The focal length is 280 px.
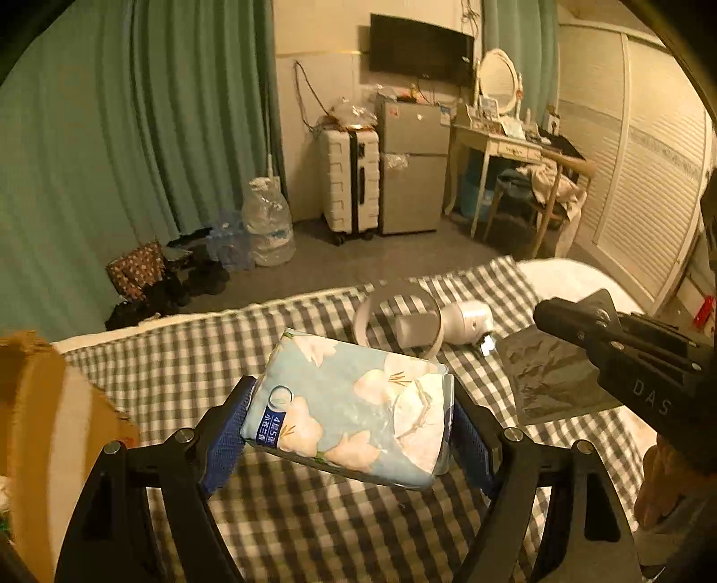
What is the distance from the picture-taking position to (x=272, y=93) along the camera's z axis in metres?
1.156

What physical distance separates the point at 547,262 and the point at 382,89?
1417 mm

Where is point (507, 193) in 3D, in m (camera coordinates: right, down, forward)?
(0.804, -0.574, 1.138)

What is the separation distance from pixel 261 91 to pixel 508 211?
65.24 inches

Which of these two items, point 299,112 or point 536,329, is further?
point 299,112

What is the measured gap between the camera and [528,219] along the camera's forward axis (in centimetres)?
160.8

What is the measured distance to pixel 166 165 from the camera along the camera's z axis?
1263 millimetres

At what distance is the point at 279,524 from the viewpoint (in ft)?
0.468

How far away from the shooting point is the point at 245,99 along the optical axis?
3.856 feet

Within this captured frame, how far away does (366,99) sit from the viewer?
4.159ft

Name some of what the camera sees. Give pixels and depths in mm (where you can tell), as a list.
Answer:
- cardboard box (41, 431)
- tissue pack (354, 408): 86 mm
- checked bed cover (314, 516): 149 mm

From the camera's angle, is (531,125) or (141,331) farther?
(531,125)

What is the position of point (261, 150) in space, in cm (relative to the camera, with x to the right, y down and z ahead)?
(-51.3, -93.0, 139.8)

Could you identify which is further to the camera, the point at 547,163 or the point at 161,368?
the point at 547,163

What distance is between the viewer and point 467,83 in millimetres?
1182

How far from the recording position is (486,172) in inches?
50.26

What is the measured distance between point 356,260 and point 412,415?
1308 mm

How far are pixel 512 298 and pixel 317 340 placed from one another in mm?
273
